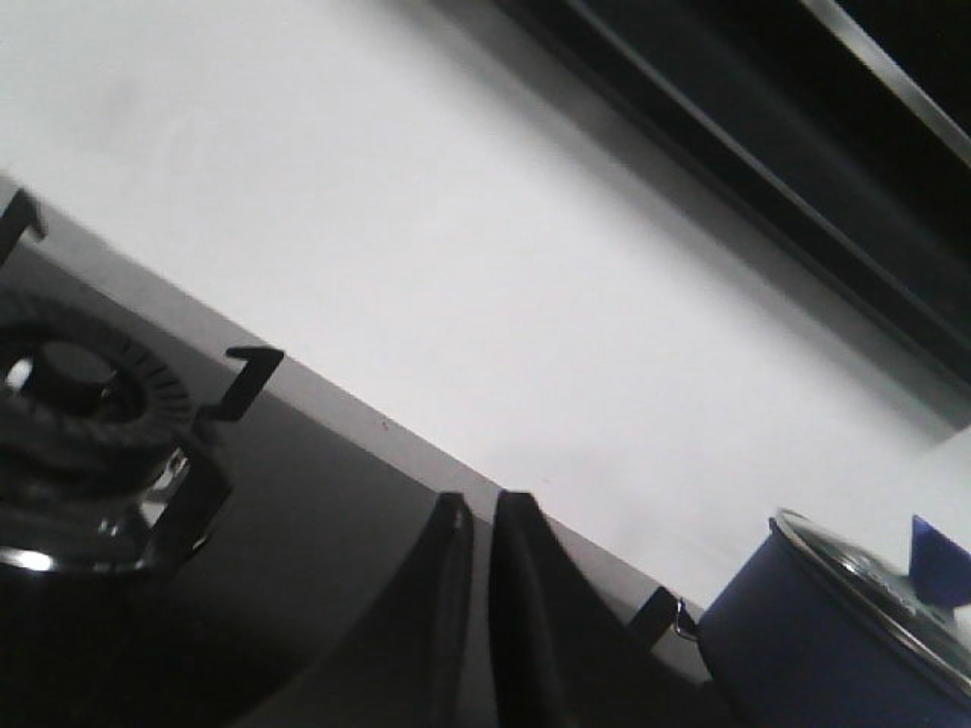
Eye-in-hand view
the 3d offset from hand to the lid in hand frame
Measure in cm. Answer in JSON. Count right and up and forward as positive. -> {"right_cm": 21.4, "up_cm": -18.5, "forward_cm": 20.2}
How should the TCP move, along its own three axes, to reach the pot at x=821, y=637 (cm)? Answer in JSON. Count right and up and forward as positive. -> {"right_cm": 16.4, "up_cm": -19.2, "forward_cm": 18.9}
